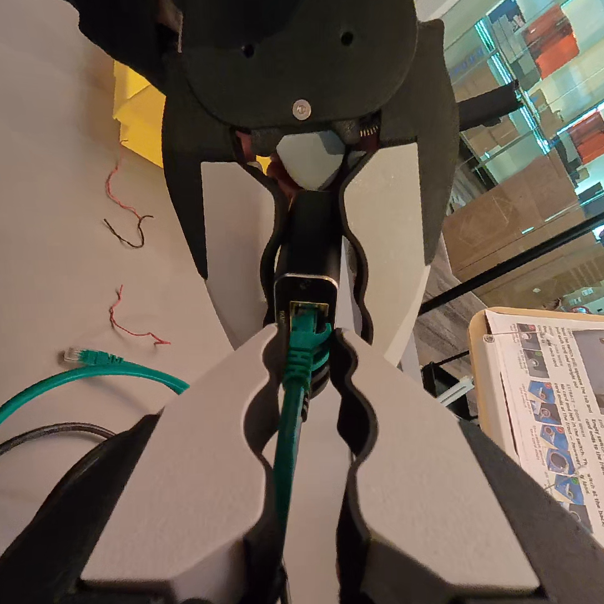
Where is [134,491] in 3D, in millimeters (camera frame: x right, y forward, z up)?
(-29, 73, -33)

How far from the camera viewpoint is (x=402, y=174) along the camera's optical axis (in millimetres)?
159

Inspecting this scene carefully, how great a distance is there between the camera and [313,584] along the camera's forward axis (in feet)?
1.27

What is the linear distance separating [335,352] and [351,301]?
55.4cm

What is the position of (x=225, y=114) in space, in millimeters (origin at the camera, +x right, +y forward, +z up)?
(-25, 158, 59)

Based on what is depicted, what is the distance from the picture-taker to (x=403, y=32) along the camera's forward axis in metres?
0.15

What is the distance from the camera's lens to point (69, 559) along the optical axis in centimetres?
6.1

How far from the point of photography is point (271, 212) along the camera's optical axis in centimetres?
16.6

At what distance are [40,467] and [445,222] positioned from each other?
393.2 centimetres

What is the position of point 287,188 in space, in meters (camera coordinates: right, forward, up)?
(-0.006, 0.201, 0.046)

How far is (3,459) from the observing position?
0.884ft

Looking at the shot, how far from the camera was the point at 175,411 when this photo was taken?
9.3 cm

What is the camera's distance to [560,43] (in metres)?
4.98

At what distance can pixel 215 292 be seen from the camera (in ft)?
0.57

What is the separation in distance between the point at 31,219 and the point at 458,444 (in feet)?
1.26
